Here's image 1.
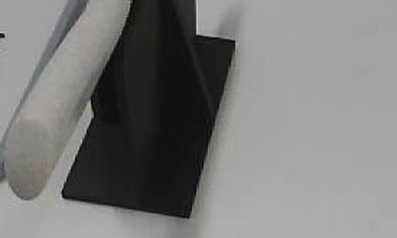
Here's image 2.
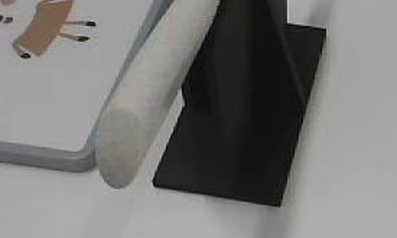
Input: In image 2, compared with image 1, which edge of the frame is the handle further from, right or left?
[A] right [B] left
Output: B
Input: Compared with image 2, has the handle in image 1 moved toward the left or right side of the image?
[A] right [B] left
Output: B
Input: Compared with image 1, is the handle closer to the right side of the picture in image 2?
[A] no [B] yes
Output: B
